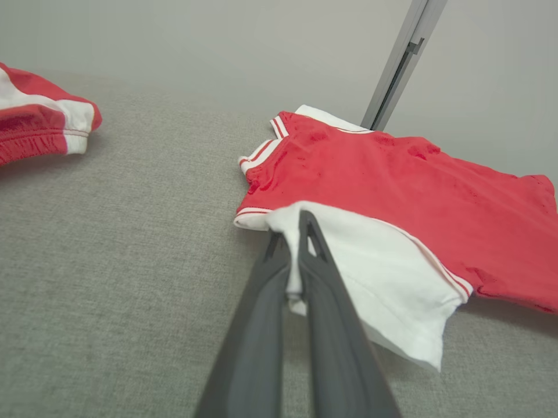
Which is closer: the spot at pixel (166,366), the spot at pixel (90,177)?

The spot at pixel (166,366).

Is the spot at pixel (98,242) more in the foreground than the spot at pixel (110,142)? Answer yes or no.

Yes.

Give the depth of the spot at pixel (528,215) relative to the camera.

Roughly 29.3 cm from the viewpoint.

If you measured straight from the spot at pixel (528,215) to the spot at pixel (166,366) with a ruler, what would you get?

Straight line: 37.3 cm.

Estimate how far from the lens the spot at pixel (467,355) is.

Roughly 17.5 cm.

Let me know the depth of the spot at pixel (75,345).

Around 14.4 cm.

